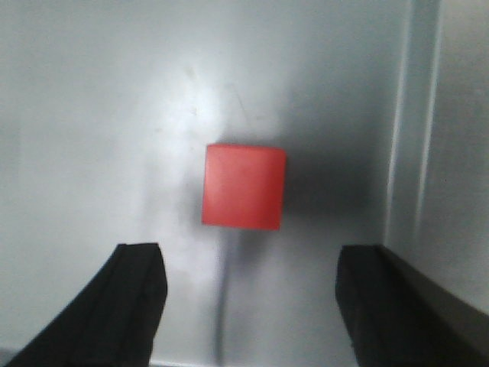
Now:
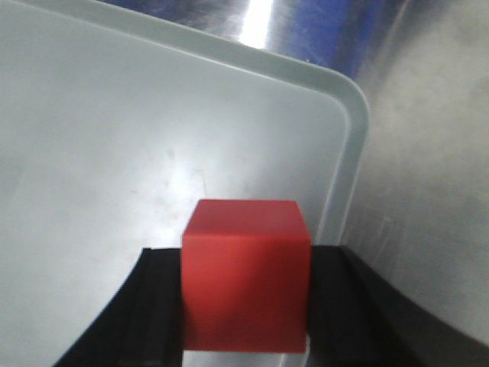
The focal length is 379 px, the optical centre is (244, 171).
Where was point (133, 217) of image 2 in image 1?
[165, 160]
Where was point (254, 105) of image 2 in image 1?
out of view
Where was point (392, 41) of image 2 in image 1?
out of view
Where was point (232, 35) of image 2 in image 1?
out of view
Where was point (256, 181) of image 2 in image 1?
[303, 83]
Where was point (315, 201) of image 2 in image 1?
[383, 90]
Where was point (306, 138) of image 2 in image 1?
[357, 9]
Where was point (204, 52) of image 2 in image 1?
out of view
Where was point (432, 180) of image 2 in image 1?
out of view
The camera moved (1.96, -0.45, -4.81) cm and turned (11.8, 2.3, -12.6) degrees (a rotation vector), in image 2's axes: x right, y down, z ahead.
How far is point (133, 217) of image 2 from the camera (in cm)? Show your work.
Same point in image 1: (165, 160)
Lens distortion: small
Corrected for the turn = (165, 160) rotated by (-11.8, -2.3, 12.6) degrees = (144, 219)
Shift in x = 144 - 133 = 11 px
Pixels from centre = 144 - 244 = -100 px
Depth = (focal length * move right - pixels from centre * move ahead) / shift = (379 * 1.96 - (-100) * (-4.81)) / 11 = (742.84 - 481) / 11 = 261.84 / 11 = 23.8 cm
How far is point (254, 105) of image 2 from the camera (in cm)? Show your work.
Same point in image 1: out of view, so can't triangulate
Depth ≈ 25.5 cm
